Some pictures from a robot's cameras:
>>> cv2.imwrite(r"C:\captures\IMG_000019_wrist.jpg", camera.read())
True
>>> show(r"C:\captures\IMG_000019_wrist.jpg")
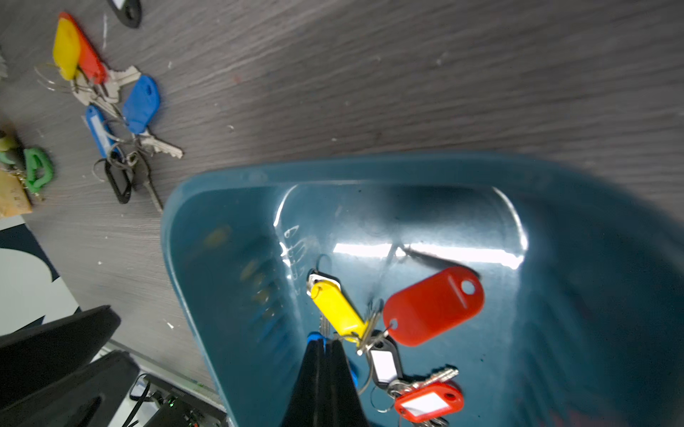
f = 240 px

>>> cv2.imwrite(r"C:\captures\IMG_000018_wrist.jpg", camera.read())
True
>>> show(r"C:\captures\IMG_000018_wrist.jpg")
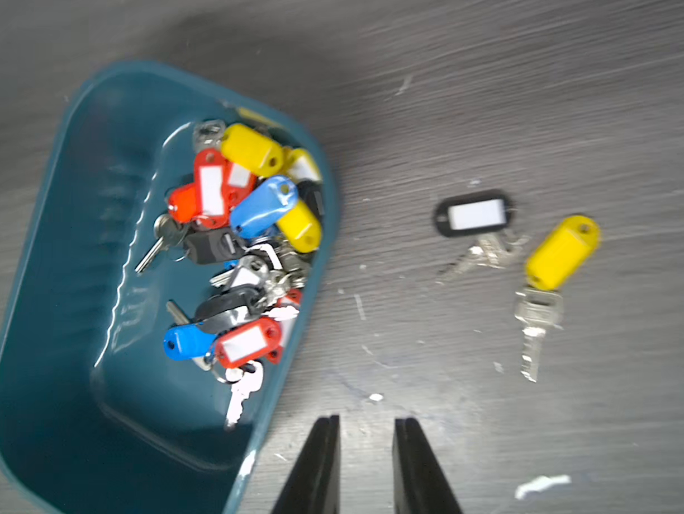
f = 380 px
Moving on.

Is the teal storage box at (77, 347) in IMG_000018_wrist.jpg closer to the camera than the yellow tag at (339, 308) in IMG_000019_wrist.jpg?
nope
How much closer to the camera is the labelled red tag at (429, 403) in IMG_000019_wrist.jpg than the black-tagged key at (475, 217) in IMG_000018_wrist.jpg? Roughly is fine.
0.07 m
